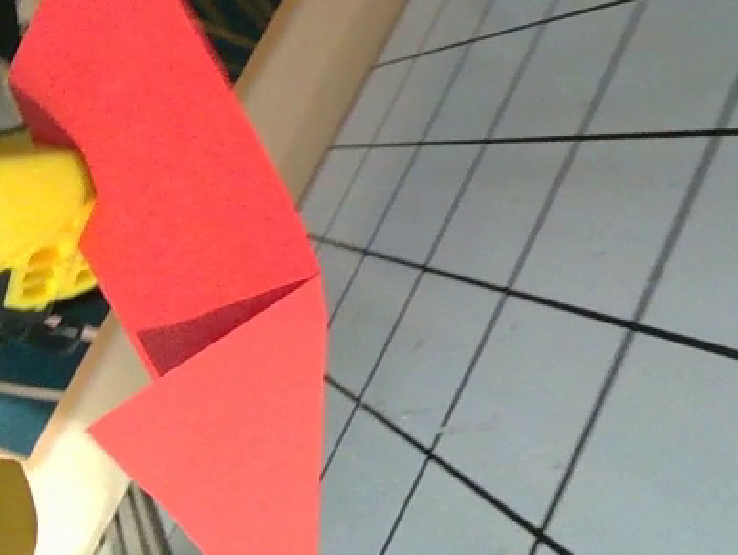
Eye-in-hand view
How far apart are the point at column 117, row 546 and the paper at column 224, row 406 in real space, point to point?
68.2 centimetres
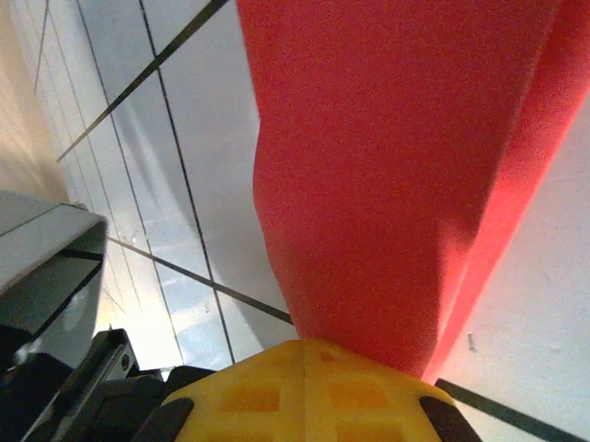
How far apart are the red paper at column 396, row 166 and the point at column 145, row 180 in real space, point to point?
18.1 centimetres
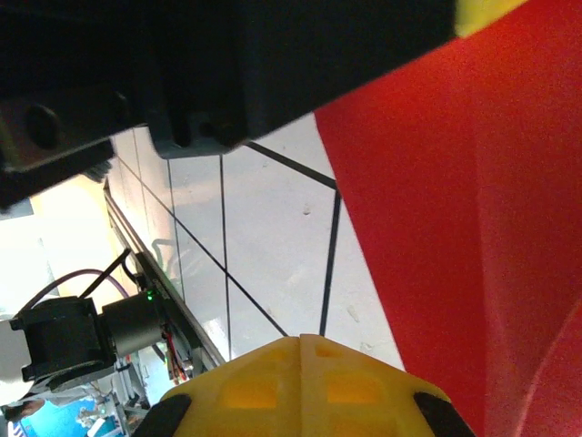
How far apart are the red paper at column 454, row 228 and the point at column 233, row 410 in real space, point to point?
7.5 centimetres
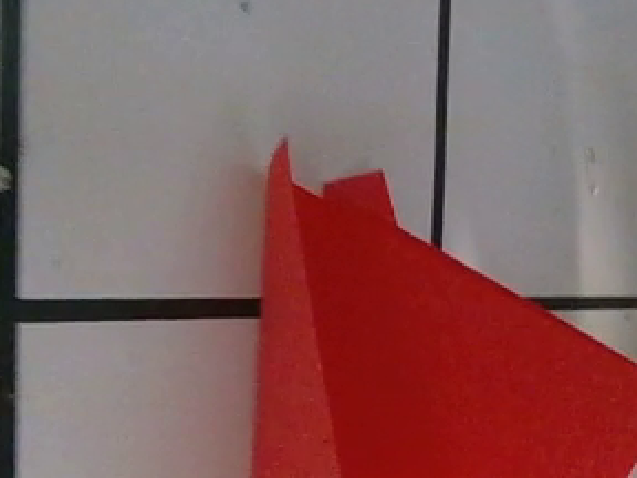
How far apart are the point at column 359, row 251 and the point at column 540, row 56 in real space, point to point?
9.4 centimetres
